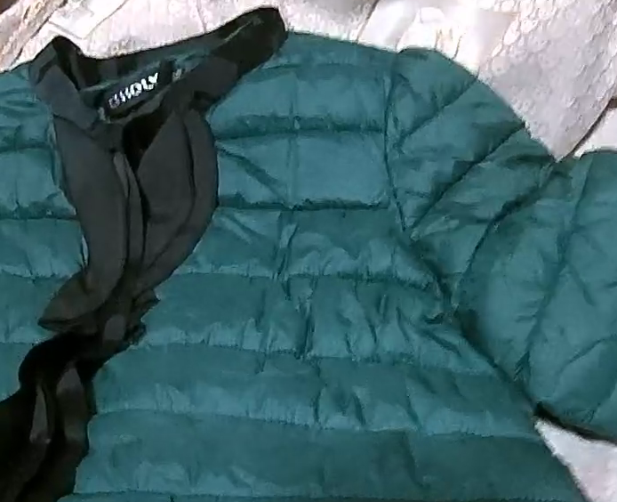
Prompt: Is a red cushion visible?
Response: No

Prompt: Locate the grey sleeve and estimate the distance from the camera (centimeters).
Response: I can't spot any grey sleeve.

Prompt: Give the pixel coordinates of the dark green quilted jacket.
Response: [316, 349]

